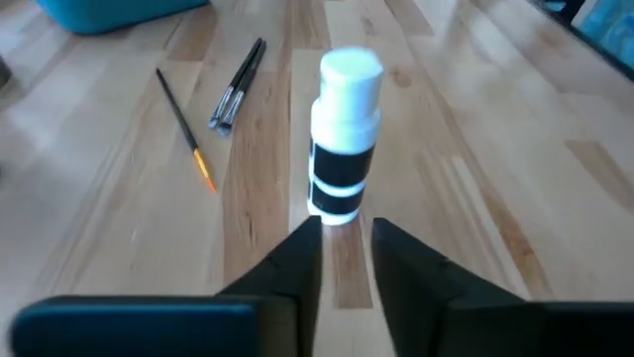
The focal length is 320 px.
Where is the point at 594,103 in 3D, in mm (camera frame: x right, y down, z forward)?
(265, -74, 305)

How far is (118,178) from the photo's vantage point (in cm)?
21.3

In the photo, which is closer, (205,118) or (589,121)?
(205,118)

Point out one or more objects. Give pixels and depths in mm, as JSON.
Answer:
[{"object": "small white-capped pot", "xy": [345, 139], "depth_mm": 148}]

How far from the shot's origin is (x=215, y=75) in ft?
0.990

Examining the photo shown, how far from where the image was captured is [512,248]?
0.637 ft

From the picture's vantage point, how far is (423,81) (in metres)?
0.315

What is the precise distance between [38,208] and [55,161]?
0.138 ft

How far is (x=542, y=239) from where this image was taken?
0.199 m

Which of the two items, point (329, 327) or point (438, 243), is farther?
point (438, 243)

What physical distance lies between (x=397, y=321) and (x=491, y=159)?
207mm

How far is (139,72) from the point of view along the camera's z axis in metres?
0.298

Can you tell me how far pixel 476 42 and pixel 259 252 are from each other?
36.3 centimetres

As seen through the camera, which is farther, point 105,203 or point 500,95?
point 500,95

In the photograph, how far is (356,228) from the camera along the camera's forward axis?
198 millimetres

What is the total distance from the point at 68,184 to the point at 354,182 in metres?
0.186

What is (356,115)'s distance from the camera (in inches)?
5.55

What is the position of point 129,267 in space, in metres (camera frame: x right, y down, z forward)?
(-0.103, 0.047, 0.173)
